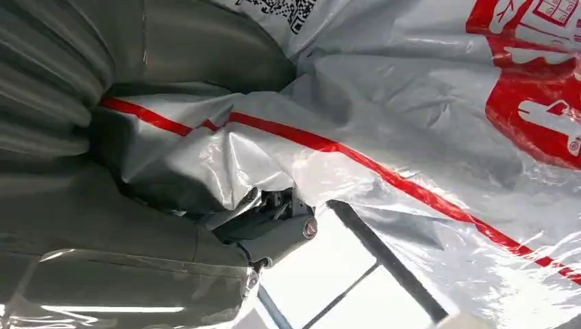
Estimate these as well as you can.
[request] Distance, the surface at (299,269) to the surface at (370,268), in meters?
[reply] 0.71
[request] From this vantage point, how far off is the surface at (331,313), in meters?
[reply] 2.79
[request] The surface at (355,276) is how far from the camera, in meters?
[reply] 2.79
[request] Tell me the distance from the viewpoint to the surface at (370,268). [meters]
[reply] 2.75
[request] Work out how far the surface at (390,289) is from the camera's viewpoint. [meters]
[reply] 2.65
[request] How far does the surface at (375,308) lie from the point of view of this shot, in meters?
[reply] 2.66
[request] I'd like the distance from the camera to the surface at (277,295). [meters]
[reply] 3.05
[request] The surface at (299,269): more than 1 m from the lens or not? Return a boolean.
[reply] true
